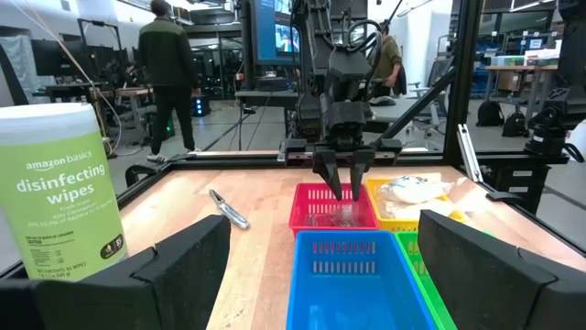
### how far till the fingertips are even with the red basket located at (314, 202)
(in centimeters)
The red basket located at (314, 202) is 37.0 cm ahead.

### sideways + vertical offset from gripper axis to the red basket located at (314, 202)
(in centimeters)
To center the red basket located at (314, 202) on the tool axis, the gripper moves 2.1 cm right and 17.6 cm down.

